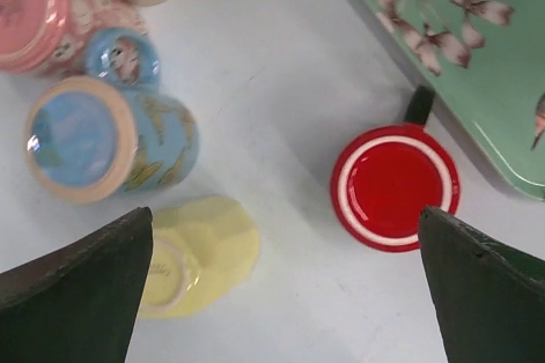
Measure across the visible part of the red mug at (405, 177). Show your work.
Real span ≈ 7.9 cm
Edge pixels: (344, 225), (443, 149)
Apparent span = √((443 − 344)² + (225 − 149)²) = 125 px
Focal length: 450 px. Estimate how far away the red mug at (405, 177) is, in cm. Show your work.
Depth = focal length × real span ÷ apparent span = 450 × 7.9 ÷ 125 = 28.4 cm
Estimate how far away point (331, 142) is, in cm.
37.5
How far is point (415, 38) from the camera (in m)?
0.357
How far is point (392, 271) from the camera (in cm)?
36.9
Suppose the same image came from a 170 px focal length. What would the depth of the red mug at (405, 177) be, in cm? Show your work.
Depth = focal length × real span ÷ apparent span = 170 × 7.9 ÷ 125 = 10.7 cm
